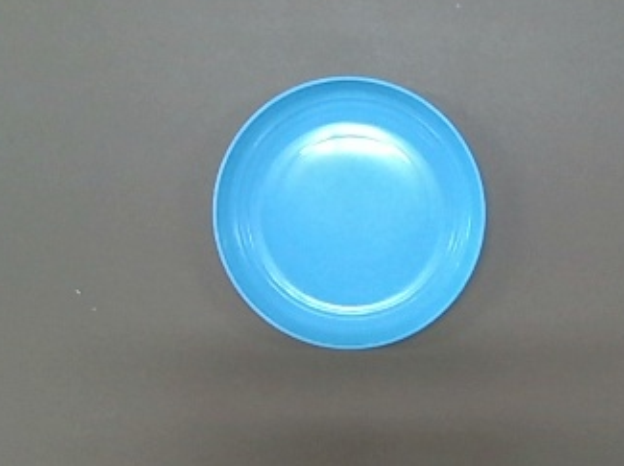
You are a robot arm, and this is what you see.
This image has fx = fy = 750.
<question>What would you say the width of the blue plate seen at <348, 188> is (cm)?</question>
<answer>Just about 19.6 cm.</answer>
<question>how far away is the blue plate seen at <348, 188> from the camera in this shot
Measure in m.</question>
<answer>That's 0.554 m.</answer>
